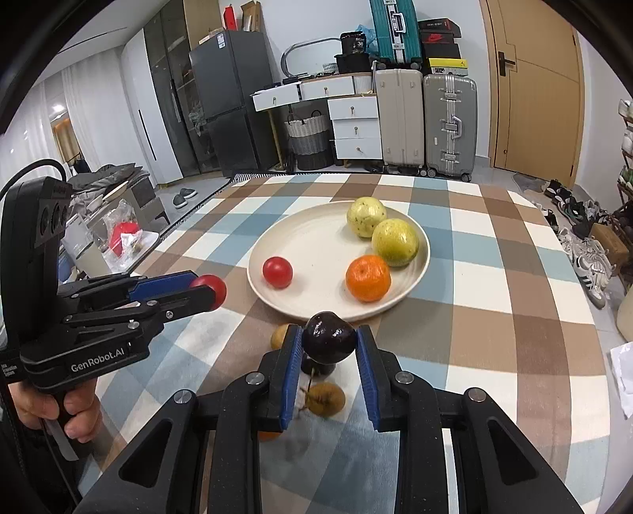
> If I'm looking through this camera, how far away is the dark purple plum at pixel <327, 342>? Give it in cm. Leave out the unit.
11.9
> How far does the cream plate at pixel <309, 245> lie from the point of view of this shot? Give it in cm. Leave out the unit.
33.1
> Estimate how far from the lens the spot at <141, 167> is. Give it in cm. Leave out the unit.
145.9
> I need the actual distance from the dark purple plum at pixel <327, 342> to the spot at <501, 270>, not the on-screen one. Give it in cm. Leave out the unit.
25.6
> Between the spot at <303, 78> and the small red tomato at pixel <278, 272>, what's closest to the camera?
small red tomato at pixel <278, 272>
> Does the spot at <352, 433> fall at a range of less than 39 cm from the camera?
Yes.
